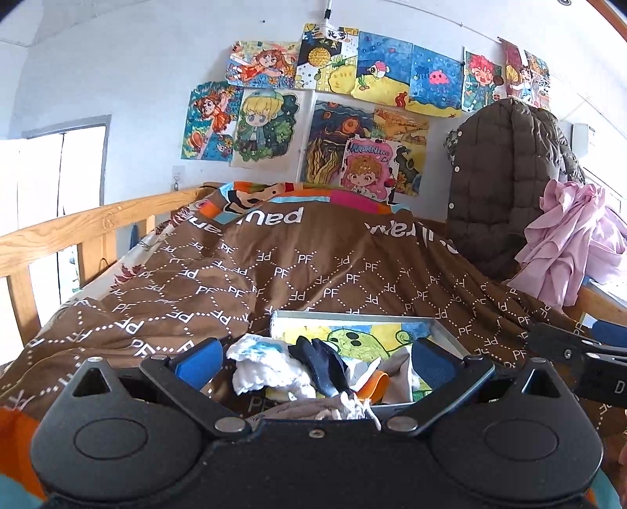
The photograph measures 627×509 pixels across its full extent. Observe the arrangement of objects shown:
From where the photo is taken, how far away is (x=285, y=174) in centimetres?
119.1

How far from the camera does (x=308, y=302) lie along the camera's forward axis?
1.955 ft

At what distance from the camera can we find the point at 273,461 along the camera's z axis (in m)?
0.05

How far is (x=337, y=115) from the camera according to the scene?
1.11 m

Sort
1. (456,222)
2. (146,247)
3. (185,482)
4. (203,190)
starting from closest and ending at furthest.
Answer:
(185,482)
(146,247)
(456,222)
(203,190)

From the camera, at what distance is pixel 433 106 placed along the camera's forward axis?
3.567ft

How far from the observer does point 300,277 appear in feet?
2.17

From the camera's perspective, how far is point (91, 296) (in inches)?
15.19

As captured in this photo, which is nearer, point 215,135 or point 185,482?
point 185,482

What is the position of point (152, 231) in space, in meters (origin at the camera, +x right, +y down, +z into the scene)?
(-0.439, -0.102, 0.689)

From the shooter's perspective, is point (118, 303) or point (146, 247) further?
point (146, 247)

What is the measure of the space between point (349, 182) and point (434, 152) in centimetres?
41.8

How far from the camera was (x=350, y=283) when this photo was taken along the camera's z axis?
2.238 feet

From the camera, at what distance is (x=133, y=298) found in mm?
402

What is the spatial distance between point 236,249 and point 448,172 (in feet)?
3.32

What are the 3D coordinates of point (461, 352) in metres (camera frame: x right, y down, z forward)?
(0.272, 0.154, 0.491)

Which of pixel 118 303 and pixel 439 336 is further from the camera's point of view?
pixel 439 336

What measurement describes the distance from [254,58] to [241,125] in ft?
1.08

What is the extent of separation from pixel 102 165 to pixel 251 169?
83.7 cm

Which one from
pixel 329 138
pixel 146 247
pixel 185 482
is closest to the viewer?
pixel 185 482

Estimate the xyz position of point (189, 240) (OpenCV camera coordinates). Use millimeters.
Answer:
(-315, -74, 670)

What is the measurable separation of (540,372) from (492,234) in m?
0.89

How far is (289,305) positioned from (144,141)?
1151 millimetres
